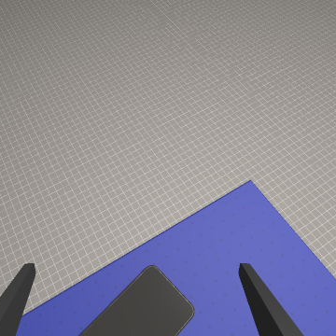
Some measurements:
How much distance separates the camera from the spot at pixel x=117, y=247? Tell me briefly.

Looks like 43 inches.

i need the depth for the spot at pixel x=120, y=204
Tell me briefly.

Approximately 47 inches.

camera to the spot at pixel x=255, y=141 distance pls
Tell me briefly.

About 55 inches from the camera.

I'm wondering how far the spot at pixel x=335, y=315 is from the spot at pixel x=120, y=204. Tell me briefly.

I'd say 37 inches.

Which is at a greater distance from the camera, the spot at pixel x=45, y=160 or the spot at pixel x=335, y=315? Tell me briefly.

The farther one is the spot at pixel x=45, y=160.

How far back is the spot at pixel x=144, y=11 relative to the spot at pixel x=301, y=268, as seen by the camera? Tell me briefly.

About 57 inches further away.

